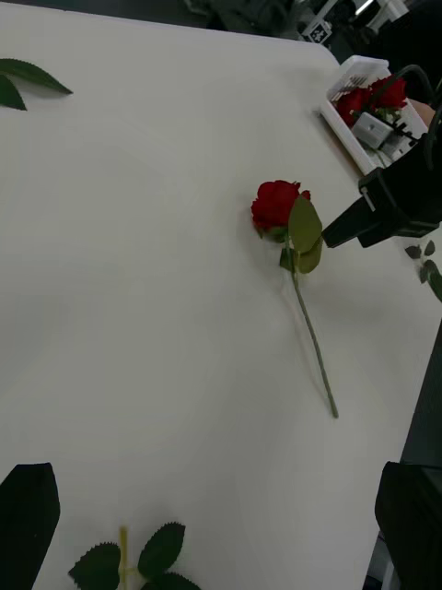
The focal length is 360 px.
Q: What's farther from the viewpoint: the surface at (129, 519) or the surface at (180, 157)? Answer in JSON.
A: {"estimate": "surface at (180, 157)"}
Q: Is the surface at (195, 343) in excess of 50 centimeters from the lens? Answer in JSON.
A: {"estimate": false}
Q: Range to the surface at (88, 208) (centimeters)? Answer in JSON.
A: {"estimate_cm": 35.1}
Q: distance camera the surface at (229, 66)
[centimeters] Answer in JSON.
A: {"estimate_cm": 64.7}
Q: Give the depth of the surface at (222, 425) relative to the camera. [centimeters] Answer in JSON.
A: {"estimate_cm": 34.1}
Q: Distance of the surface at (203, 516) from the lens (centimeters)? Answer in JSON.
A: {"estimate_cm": 29.6}
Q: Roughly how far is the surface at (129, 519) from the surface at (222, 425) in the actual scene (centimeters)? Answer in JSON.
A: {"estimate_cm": 11.2}
